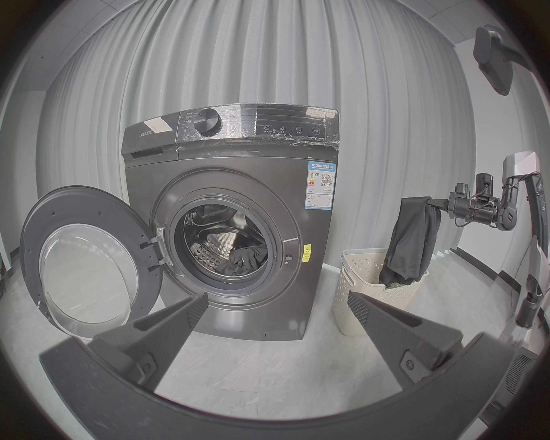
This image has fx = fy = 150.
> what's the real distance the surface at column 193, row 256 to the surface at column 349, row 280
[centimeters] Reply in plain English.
Around 62.2 cm.
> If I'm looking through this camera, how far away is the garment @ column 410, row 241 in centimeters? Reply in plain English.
The camera is 36.3 cm from the garment @ column 410, row 241.
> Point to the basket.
column 360, row 286
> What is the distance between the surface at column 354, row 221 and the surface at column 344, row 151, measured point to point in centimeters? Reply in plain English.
Somewhere around 47.8 cm.
